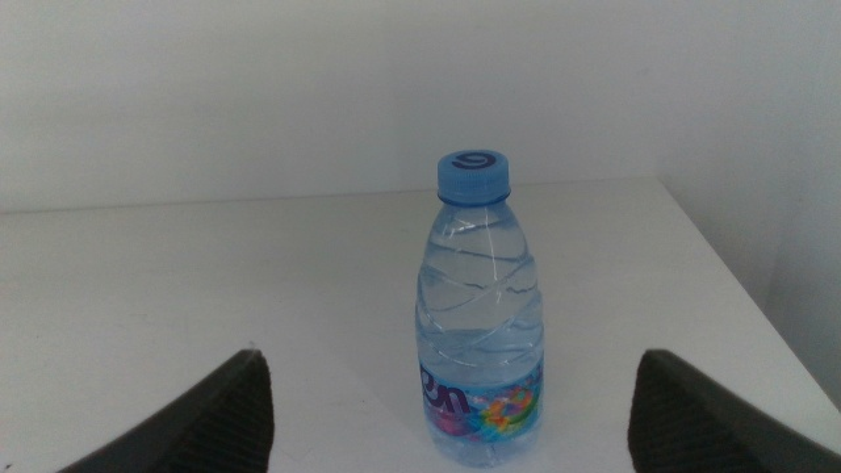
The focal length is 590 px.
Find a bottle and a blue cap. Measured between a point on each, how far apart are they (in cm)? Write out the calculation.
Bottle: pixel (480, 302), depth ≈ 26.7 cm
Blue cap: pixel (475, 168), depth ≈ 24.8 cm
Gap across the image ≈ 5.8 cm
Depth gap = 26.7 − 24.8 = 1.9 cm
Total distance = √(gap across the image² + depth gap²) = √(5.8² + 1.9²) = 6.1 cm
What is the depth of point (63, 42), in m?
0.589
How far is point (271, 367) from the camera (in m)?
0.401
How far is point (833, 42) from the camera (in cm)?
54.5
